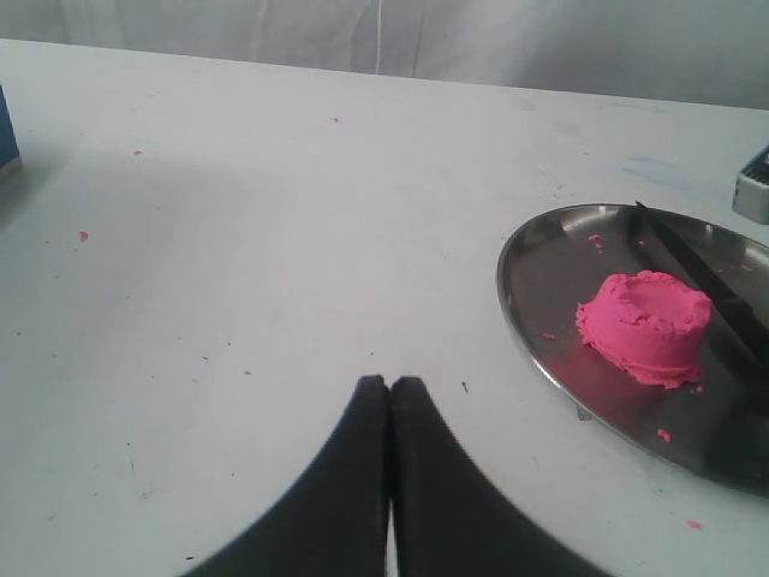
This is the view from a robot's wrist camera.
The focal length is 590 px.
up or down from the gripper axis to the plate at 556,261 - down
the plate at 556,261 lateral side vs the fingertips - right
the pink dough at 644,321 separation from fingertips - 261 mm
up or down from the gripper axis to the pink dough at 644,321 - down
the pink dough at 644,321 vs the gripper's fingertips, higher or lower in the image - higher
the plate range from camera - 428 mm
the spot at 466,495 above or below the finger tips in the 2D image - below
